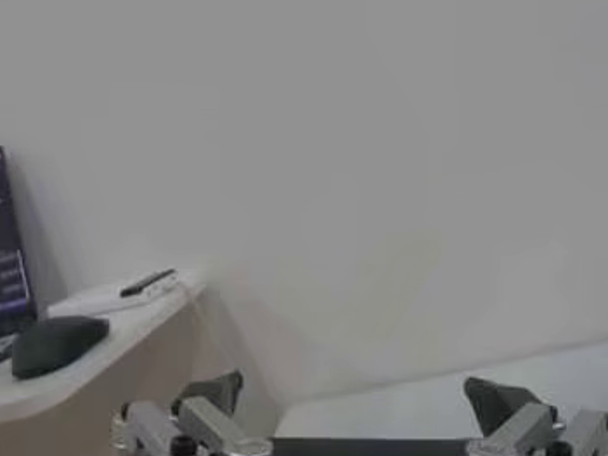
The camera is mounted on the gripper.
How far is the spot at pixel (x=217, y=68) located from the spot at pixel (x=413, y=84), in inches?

9.6 inches

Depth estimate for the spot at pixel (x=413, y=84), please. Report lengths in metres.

0.671 metres

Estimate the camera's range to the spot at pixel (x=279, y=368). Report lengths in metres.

0.779 metres

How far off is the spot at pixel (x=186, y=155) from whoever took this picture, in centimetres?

75.6 centimetres

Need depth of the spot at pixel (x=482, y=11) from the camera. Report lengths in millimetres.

638 millimetres

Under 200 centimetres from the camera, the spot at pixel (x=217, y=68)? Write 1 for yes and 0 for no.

1

